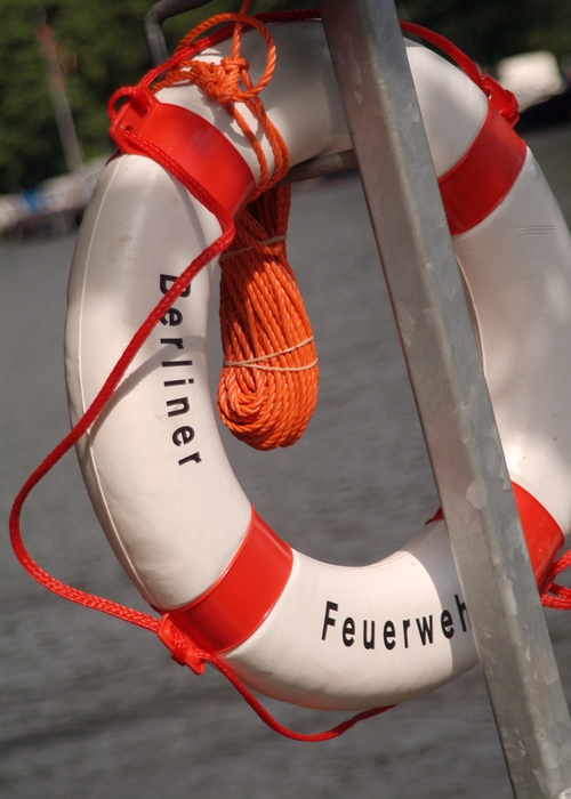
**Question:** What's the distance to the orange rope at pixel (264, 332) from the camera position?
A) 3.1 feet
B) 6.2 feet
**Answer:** B

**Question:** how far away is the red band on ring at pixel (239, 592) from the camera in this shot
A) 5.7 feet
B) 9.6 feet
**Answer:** A

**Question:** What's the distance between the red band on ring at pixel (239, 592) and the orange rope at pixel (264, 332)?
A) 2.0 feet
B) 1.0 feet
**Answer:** B

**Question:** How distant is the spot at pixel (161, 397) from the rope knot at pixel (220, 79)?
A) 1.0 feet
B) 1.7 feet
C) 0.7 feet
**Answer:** A

